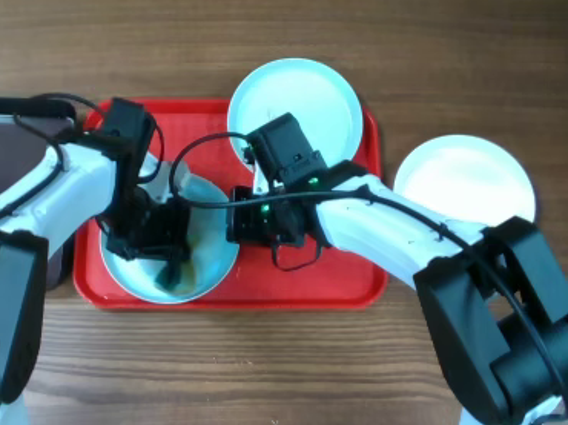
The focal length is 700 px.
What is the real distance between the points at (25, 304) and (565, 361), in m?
0.374
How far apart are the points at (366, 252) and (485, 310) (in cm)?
15.9
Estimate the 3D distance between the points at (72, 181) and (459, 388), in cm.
34.9
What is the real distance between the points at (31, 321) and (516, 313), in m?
0.349
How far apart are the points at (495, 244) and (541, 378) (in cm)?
9.8
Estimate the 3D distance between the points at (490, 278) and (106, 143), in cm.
36.6
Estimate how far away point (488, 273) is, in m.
0.517
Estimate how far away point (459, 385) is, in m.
0.514
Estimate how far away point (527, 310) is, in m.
0.504
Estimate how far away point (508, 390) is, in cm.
47.6
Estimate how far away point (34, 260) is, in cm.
47.6
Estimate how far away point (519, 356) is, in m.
0.481
